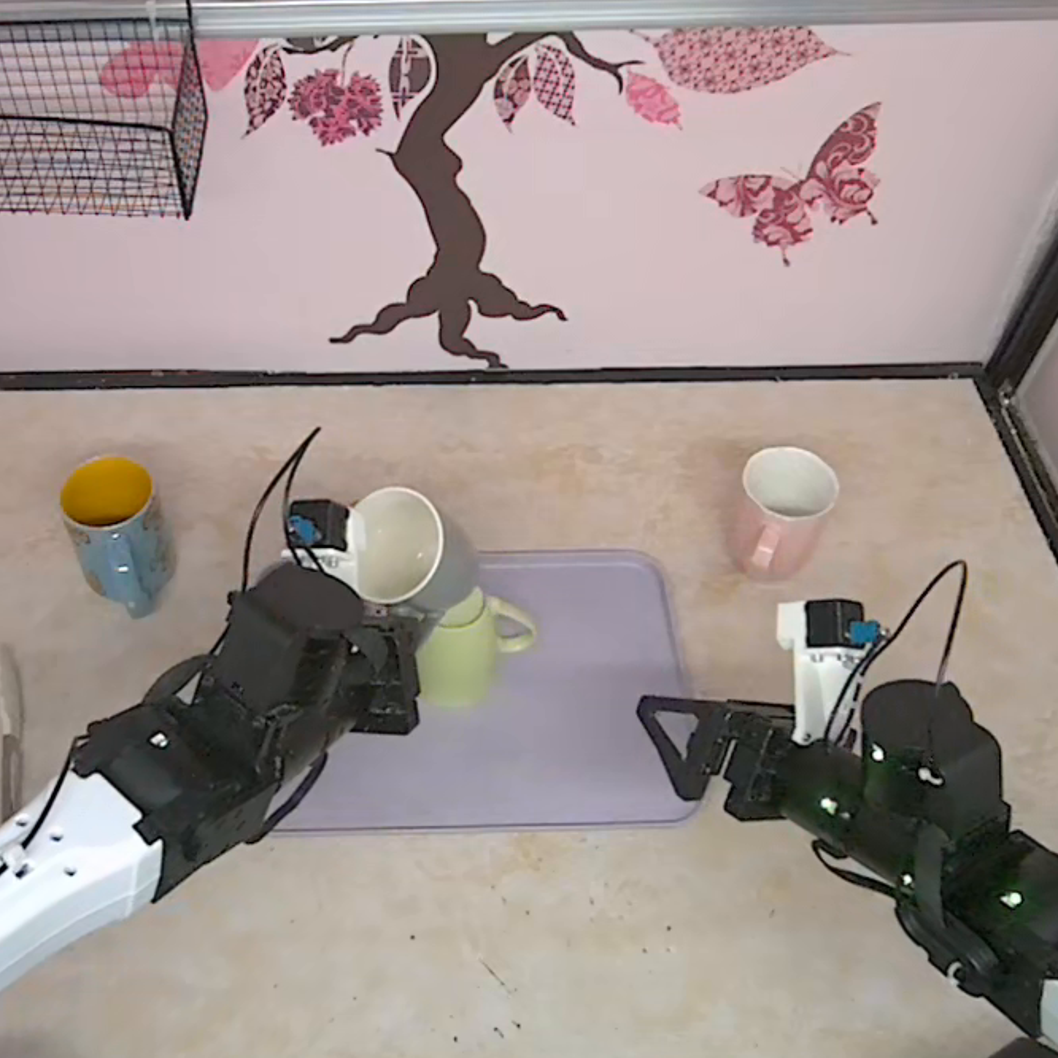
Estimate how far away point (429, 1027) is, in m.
0.831
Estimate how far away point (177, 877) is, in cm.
56.9
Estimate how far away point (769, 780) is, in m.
0.722
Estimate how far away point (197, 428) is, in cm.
122.7
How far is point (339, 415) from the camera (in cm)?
121.7
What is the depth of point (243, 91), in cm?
102.8
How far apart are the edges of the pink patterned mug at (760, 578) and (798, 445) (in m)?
0.128
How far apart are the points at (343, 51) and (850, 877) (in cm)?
75.8
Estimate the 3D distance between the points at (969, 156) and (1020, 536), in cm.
36.6
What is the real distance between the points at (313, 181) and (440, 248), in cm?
14.9
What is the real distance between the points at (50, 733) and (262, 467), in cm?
33.6
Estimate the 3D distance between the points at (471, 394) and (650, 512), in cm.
24.0
